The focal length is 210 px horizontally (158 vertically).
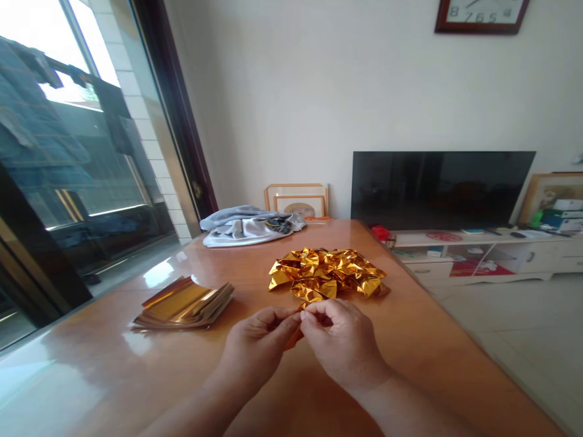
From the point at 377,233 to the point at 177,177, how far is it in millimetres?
1370

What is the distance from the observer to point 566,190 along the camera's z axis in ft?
5.124

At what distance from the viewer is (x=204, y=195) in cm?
152.8

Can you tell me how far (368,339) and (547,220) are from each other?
7.985 ft

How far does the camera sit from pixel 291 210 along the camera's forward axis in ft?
5.681

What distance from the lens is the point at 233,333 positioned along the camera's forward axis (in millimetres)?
264

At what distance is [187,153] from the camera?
4.530 ft

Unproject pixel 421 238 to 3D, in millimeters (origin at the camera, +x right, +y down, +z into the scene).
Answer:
(983, 192, 1437)

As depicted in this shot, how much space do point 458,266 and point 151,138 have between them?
2329mm

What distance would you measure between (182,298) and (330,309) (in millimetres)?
379

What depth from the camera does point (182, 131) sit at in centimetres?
135.0

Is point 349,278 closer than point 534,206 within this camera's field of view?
Yes

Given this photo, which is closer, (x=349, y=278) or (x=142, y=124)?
(x=349, y=278)

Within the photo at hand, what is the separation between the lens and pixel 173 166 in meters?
1.417

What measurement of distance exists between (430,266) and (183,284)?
154.9cm

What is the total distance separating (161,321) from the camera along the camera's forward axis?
1.434 ft

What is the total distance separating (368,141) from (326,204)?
2.127 ft

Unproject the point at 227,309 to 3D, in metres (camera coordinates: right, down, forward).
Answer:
(-0.136, 0.265, 0.477)

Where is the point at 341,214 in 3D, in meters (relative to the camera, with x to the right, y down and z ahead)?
(0.382, -0.045, 1.547)

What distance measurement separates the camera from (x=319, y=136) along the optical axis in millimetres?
1395
